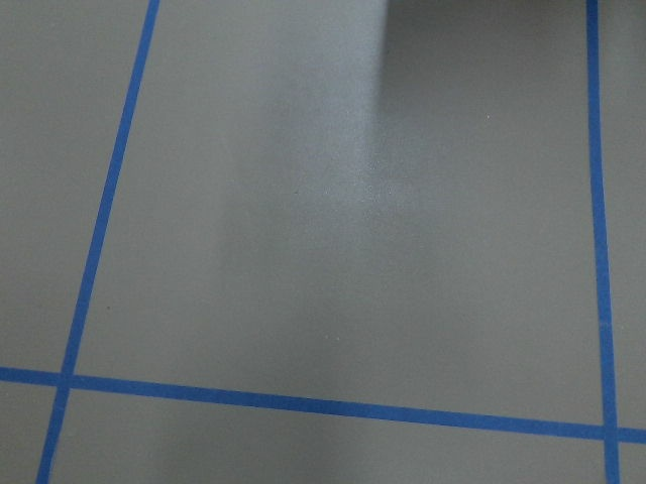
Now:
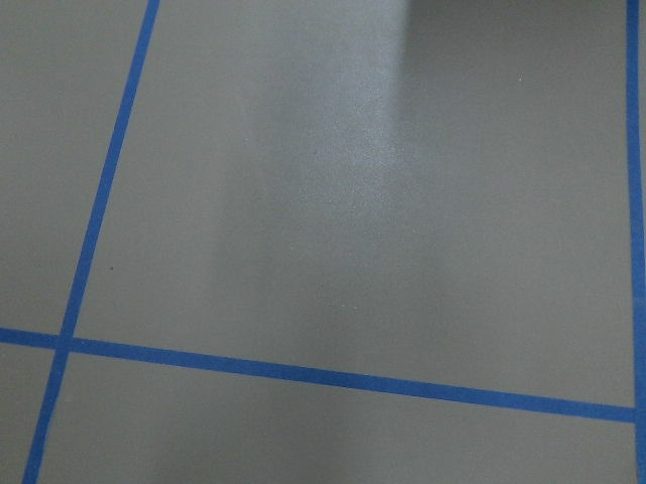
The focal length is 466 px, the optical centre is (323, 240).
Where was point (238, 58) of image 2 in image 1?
[223, 105]
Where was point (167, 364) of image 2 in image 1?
[162, 398]
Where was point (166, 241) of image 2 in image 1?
[158, 280]
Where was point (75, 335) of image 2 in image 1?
[75, 372]
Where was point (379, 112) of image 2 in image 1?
[356, 151]
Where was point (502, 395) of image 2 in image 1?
[478, 418]
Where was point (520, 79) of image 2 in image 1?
[488, 116]
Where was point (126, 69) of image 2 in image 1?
[118, 117]
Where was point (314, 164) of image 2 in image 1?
[296, 203]
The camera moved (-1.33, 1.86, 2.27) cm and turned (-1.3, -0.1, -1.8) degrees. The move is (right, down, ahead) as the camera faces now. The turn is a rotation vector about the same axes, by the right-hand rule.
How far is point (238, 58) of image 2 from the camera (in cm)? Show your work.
Match in image 1: (223, 105)
Lens distortion: small
Corrected for the turn = (223, 105) rotated by (1.3, 0.1, 1.8) degrees = (228, 90)
Shift in y = 90 - 58 = 32 px
Pixels from centre = 90 - 240 = -150 px
Depth = (focal length · move down - pixels from centre · move ahead) / shift = (466 · 1.86 - (-150) · 2.27) / 32 = (866.76 - (-340.5)) / 32 = 1207.26 / 32 = 37.7 cm
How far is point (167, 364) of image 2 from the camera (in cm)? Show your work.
Match in image 1: (162, 398)
Lens distortion: small
Corrected for the turn = (162, 398) rotated by (1.3, 0.1, 1.8) degrees = (159, 381)
Shift in y = 381 - 364 = 17 px
Pixels from centre = 381 - 240 = 141 px
Depth = (focal length · move down - pixels from centre · move ahead) / shift = (466 · 1.86 - 141 · 2.27) / 17 = (866.76 - 320.07) / 17 = 546.69 / 17 = 32.2 cm
